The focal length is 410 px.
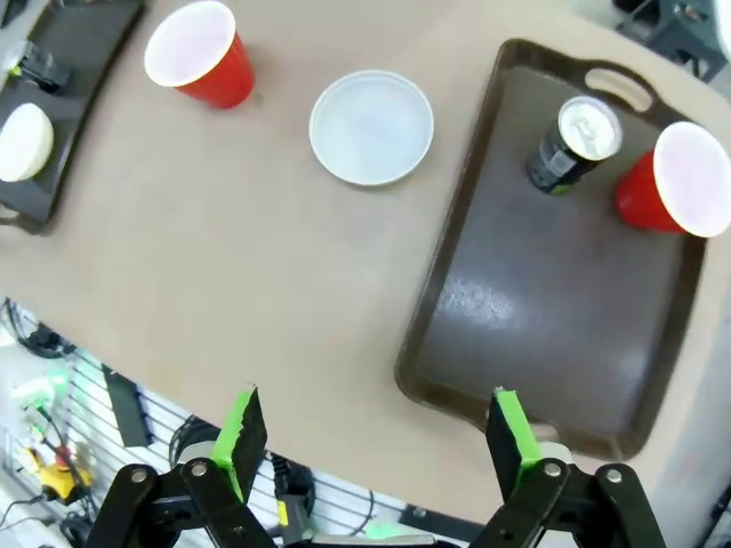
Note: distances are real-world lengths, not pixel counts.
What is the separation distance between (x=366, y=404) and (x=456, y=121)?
11.92 inches

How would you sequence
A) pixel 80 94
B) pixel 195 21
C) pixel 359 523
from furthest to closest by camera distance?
pixel 359 523, pixel 80 94, pixel 195 21

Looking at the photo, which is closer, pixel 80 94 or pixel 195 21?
pixel 195 21

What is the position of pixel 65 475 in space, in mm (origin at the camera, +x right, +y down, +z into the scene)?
(-561, 353, 553)

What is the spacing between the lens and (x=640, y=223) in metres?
0.347

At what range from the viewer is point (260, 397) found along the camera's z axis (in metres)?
0.418

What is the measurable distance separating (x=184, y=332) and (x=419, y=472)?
296 mm

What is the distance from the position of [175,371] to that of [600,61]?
58.4 cm

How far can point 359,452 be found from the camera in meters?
0.408

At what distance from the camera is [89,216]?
0.440 metres

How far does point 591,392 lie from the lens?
1.246ft

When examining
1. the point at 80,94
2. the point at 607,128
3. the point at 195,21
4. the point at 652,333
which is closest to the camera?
the point at 607,128

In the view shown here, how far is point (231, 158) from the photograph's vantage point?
42.1cm

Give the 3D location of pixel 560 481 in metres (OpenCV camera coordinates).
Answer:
(0.048, 0.050, 0.089)

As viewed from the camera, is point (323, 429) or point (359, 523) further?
point (359, 523)

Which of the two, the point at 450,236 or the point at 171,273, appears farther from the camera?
the point at 171,273

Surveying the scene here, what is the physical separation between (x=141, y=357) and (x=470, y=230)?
39.6cm

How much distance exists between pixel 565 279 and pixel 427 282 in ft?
0.470

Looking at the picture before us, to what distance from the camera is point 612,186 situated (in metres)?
0.377

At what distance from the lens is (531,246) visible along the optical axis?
0.386 meters

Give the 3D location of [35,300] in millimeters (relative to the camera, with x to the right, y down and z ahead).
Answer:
(-478, 25, 454)

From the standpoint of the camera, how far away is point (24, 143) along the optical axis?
389 mm

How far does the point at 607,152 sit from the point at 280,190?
0.309 m
